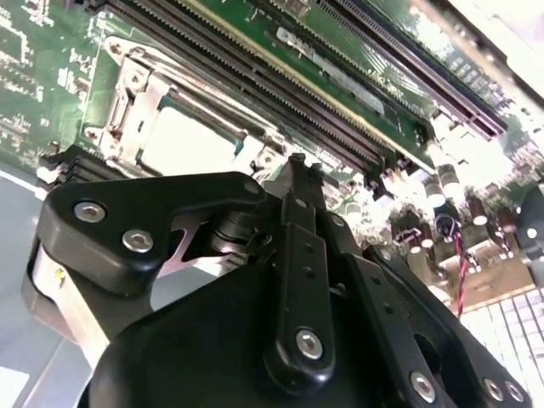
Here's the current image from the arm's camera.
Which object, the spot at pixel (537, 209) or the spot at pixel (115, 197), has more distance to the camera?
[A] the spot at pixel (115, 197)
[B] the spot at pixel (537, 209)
[B]
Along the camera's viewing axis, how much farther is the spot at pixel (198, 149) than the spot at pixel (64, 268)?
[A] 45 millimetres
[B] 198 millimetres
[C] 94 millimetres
[C]
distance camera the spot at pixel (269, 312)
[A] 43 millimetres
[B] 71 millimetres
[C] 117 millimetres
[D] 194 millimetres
[B]
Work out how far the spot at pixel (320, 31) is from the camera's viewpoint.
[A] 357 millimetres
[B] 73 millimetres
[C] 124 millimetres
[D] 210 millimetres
[C]
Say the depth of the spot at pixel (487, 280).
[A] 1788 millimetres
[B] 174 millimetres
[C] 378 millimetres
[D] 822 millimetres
[B]
